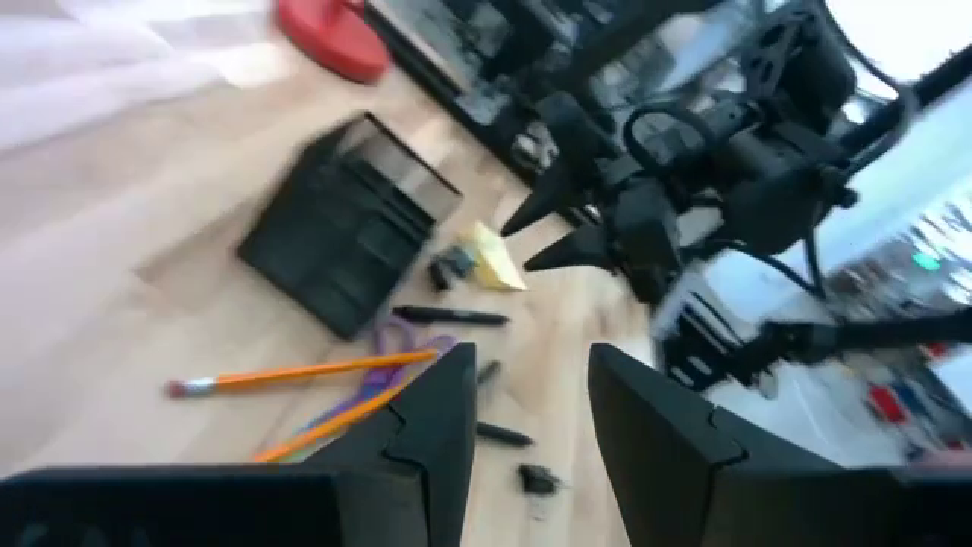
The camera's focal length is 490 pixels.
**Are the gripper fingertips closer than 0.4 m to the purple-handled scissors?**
Yes.

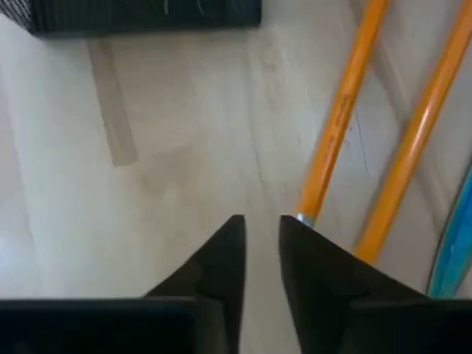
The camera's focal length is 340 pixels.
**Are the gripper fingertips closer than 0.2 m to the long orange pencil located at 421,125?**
Yes.

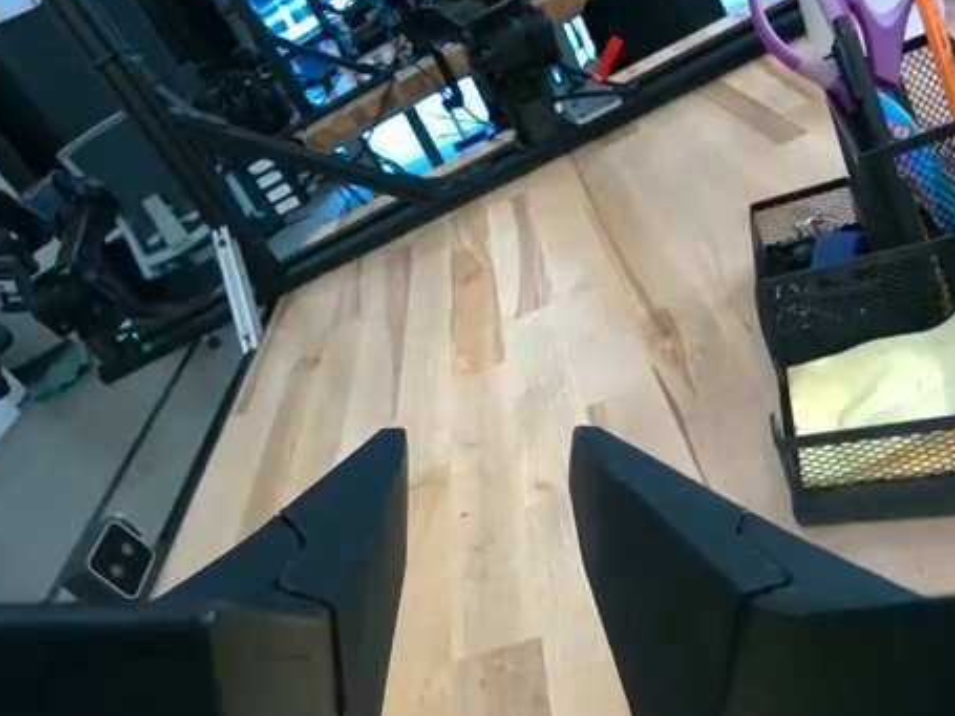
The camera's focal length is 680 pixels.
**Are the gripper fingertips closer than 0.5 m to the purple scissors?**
Yes.

